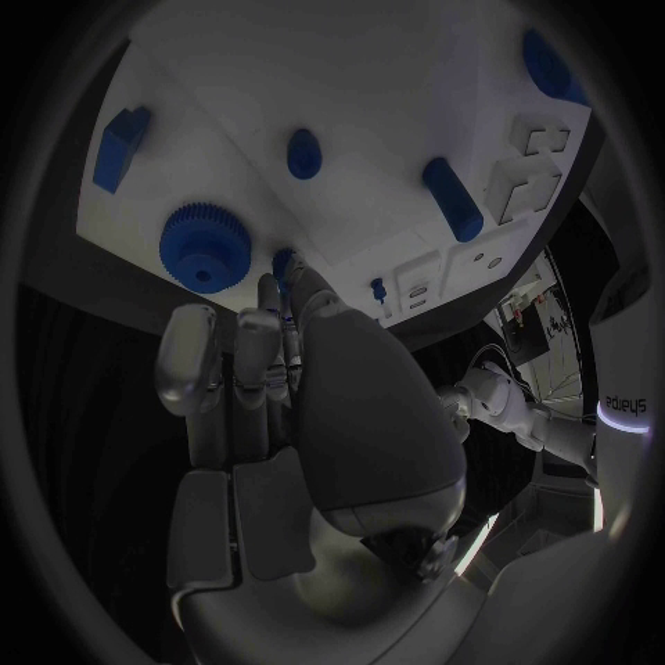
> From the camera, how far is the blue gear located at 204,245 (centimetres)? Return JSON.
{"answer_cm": 8.8}
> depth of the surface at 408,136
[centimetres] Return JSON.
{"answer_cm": 6.3}
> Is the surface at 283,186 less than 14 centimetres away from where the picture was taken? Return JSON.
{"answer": true}
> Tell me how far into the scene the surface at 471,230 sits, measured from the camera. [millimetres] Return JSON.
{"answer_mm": 67}
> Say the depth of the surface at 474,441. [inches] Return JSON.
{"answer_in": 34.0}
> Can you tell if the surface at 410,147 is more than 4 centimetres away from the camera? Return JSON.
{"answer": true}
